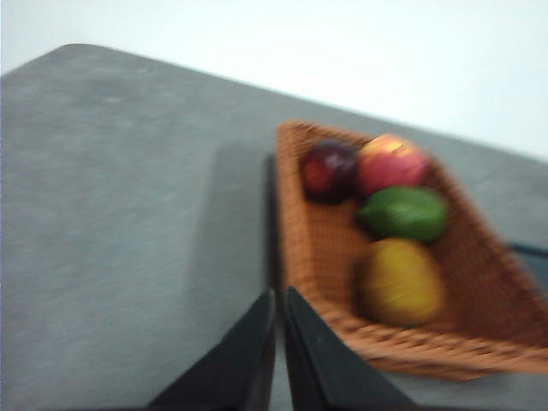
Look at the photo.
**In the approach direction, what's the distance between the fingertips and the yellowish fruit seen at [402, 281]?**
0.133 metres

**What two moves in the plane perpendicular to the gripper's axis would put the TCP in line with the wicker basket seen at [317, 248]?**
right: 0.032 metres, down: 0.086 metres

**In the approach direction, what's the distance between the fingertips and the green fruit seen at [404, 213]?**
0.224 metres

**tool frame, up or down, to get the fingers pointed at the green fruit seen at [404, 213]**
down

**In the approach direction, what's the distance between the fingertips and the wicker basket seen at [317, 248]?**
0.206 metres

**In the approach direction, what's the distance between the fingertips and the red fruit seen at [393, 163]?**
0.276 metres

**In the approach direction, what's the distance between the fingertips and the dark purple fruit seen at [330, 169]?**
0.265 metres

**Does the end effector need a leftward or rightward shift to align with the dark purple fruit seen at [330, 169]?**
right

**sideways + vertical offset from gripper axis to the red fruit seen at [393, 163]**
right: 0.112 metres, down: 0.026 metres

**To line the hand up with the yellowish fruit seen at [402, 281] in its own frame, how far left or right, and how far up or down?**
right: 0.084 metres, down: 0.075 metres

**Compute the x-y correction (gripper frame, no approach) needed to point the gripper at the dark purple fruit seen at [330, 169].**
right: 0.048 metres, down: 0.030 metres

